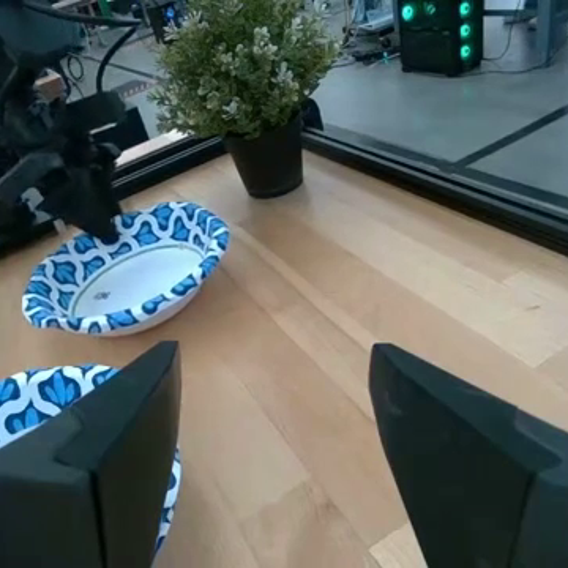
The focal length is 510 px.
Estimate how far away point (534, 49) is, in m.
3.29
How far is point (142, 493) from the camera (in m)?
0.07
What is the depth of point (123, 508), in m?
0.07
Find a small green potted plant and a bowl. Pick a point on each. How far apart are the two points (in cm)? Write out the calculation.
Small green potted plant: at (248, 54), depth: about 44.2 cm
Bowl: at (104, 289), depth: about 49.2 cm
Gap in the image plane: about 24.6 cm
Depth gap = 49.2 - 44.2 = 5.0 cm
Straight-line distance = sqrt(gap in the image plane^2 + depth gap^2) = sqrt(24.6^2 + 5.0^2) = 25.1 cm
